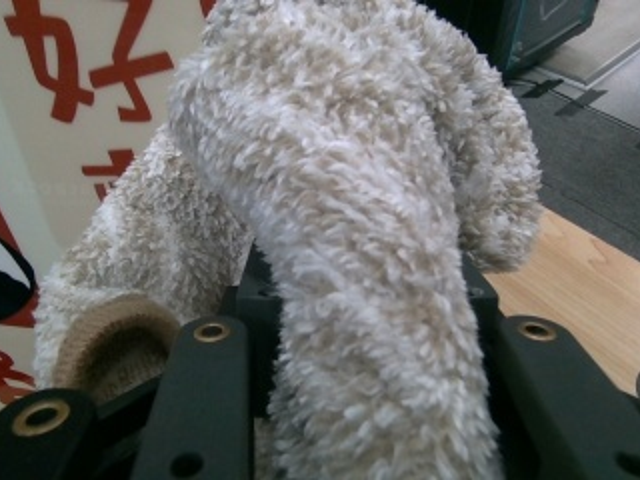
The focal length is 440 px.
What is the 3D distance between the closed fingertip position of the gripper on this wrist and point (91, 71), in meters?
0.103

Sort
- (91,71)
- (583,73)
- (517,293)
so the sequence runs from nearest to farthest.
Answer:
(91,71) → (517,293) → (583,73)

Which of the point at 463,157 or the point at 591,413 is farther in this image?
the point at 463,157

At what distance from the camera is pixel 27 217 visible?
0.166 m

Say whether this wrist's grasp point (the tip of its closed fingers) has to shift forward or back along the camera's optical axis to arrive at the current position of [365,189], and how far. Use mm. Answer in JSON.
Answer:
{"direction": "back", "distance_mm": 42}

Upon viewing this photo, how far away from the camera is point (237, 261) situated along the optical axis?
114mm

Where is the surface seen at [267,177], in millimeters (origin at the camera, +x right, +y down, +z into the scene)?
(-9, -11, 74)

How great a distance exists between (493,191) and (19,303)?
0.200m

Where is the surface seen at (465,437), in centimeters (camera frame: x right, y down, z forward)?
(2.0, 2.8, 6.1)

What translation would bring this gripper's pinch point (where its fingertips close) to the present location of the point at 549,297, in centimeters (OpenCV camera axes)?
(17.1, 3.8, 22.6)

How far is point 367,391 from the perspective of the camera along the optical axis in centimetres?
6.3

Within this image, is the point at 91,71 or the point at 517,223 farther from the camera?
the point at 91,71

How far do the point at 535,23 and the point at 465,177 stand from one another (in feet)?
5.307

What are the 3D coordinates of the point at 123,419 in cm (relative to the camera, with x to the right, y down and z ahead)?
(-3.1, 2.8, 6.8)

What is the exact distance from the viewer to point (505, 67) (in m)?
1.432

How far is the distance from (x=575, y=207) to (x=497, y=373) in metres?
1.304

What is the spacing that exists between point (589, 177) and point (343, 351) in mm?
1426

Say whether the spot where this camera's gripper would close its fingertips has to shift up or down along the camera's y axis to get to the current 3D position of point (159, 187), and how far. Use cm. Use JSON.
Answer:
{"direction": "up", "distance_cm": 2.0}

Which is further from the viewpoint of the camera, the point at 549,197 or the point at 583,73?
the point at 583,73

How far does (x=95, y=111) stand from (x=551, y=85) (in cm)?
172.0

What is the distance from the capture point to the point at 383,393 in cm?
6.2

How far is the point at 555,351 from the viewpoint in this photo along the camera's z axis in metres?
0.069

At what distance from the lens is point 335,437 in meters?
0.063

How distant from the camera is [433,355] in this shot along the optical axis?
0.064 meters

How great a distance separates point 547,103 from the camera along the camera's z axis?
147.2cm

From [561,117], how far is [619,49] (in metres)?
0.489

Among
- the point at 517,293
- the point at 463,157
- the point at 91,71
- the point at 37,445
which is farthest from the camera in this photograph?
the point at 517,293
